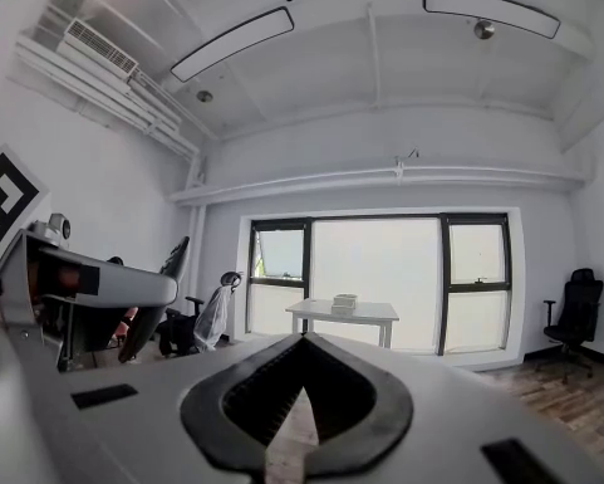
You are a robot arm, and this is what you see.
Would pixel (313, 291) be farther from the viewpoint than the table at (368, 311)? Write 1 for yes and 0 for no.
1
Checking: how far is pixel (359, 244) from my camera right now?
It's about 2.30 m away.
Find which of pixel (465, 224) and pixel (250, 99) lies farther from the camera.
Pixel (250, 99) is more distant.
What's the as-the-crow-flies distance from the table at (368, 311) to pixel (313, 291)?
It's about 1.01 m.
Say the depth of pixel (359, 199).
Pixel (359, 199) sits about 2.03 m away.
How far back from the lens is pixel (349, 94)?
Approximately 2.02 m.
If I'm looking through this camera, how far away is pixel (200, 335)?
It's about 1.46 m away.
